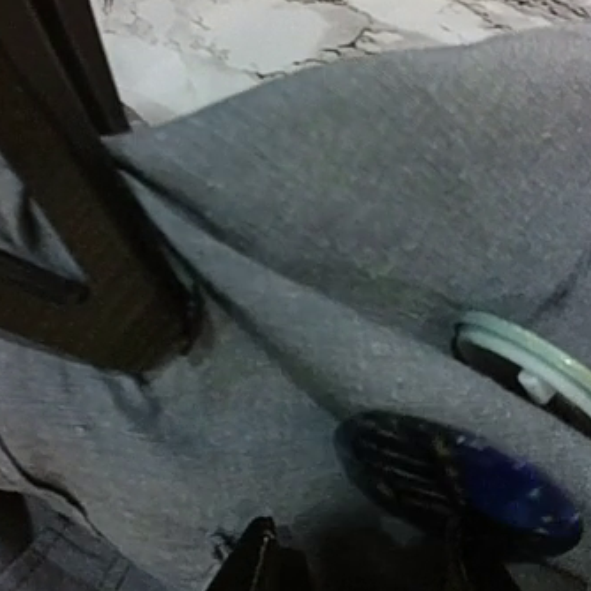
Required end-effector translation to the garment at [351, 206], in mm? 1 left, 51 up and 25 forward
